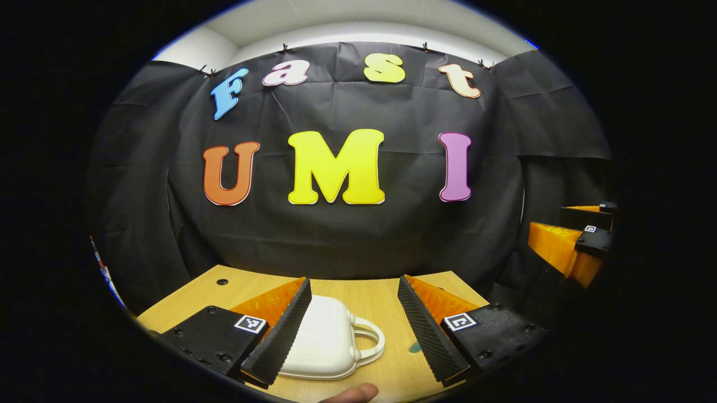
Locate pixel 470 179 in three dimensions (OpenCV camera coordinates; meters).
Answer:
(0.438, -0.105, 0.585)

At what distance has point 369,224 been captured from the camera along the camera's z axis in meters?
0.59

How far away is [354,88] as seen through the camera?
1.776 feet

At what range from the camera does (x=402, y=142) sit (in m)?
0.57

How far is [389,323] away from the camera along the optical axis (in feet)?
1.21

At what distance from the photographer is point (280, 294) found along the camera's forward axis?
10.1 centimetres

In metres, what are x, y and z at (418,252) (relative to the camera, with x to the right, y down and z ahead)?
(0.232, 0.210, 0.620)

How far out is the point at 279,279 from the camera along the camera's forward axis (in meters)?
0.58

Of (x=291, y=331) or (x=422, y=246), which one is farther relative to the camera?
(x=422, y=246)

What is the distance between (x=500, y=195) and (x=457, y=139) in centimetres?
33.5

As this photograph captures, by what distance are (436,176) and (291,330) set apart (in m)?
0.63

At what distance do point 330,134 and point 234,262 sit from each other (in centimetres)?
72.0

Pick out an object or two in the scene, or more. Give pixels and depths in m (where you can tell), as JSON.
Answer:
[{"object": "wooden table", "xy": [386, 302], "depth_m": 0.472}, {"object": "person", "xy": [353, 393]}, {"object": "suitcase", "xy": [327, 341]}]

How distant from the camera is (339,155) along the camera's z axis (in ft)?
1.86

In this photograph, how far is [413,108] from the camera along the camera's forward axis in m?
0.56

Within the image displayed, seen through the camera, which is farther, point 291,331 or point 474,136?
point 474,136

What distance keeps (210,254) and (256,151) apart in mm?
595
